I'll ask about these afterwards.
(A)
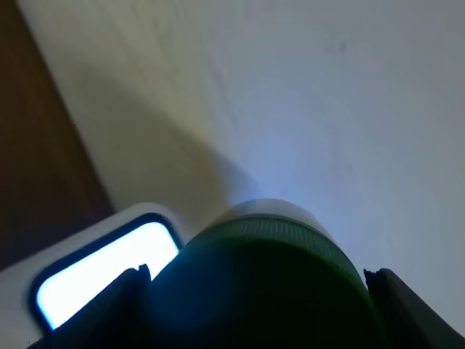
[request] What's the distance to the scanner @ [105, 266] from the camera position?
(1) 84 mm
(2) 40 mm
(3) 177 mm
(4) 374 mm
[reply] (3)
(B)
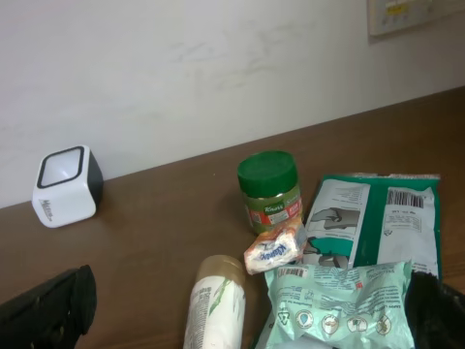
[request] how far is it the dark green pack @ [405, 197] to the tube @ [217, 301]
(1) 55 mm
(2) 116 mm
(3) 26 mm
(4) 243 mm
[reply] (4)
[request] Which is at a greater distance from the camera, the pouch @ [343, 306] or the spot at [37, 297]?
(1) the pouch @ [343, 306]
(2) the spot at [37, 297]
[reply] (1)
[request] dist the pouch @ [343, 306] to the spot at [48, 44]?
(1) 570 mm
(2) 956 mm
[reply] (1)
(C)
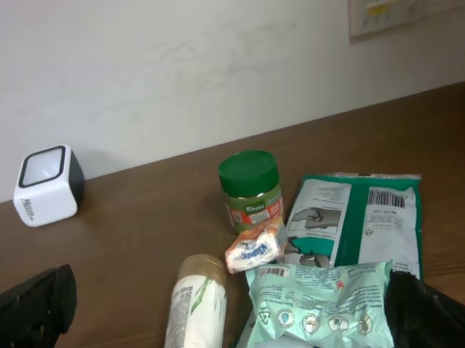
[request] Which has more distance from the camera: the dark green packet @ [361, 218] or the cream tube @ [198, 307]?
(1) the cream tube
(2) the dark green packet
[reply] (2)
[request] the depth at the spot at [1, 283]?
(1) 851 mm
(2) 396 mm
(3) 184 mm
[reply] (2)
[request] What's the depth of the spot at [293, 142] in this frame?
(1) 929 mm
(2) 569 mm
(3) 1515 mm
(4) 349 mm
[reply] (2)
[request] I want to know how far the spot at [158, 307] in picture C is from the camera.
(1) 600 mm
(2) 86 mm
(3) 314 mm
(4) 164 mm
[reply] (3)
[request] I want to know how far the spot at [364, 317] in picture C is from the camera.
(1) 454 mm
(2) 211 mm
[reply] (2)
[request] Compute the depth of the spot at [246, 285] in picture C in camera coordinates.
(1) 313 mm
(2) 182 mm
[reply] (1)
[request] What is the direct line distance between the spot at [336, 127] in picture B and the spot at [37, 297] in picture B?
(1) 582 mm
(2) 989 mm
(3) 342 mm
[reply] (1)
